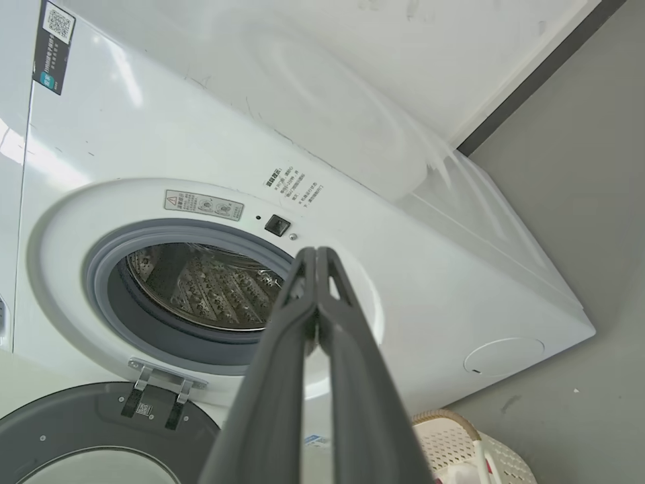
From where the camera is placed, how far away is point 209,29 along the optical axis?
353mm

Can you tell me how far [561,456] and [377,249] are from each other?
1.335 feet

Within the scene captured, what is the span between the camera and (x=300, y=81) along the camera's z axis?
16.53 inches

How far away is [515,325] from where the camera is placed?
0.447 metres

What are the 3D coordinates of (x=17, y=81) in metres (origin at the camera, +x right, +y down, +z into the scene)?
(-0.250, -0.132, 0.254)

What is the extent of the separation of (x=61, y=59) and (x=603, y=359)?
70.5 centimetres

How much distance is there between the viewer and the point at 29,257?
39.0 centimetres

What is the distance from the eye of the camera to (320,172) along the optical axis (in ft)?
0.987

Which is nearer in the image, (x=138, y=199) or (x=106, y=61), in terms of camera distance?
(x=106, y=61)

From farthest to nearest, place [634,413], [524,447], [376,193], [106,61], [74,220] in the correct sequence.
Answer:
1. [524,447]
2. [634,413]
3. [74,220]
4. [376,193]
5. [106,61]

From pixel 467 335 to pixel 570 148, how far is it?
1.555 ft

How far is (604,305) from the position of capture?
19.41 inches

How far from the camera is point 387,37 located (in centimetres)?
75.2

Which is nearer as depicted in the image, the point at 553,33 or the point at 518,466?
the point at 518,466

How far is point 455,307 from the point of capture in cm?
42.0

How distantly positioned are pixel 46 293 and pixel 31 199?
0.624ft

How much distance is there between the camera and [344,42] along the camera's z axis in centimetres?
76.1

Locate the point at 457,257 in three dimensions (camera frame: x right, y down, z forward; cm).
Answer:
(14.6, 1.6, 36.6)

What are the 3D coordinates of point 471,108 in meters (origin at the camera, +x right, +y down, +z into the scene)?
(0.377, -0.340, 0.848)

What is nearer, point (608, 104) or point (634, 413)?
point (634, 413)

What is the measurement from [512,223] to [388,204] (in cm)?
40.2

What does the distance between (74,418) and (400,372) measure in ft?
1.669

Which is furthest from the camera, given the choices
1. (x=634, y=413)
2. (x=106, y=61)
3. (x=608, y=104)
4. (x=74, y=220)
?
(x=608, y=104)
